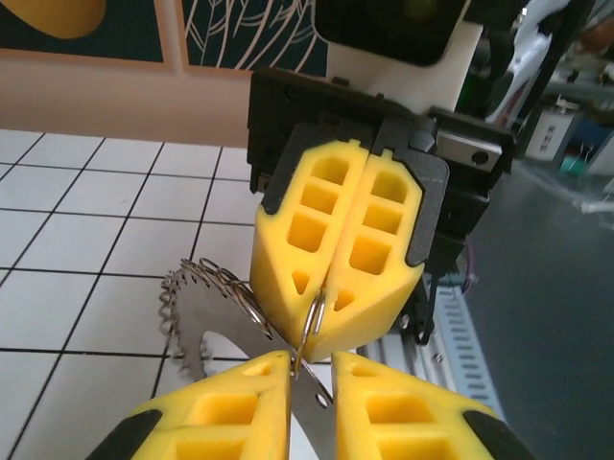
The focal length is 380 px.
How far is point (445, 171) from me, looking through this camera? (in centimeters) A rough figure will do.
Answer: 12 centimeters
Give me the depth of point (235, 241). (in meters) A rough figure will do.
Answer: 0.50 meters
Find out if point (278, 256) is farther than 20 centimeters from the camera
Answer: no
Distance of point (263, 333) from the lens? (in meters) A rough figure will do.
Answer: 0.11 meters
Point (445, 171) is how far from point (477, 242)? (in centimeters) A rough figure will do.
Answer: 47 centimeters
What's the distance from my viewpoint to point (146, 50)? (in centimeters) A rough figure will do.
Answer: 62 centimeters
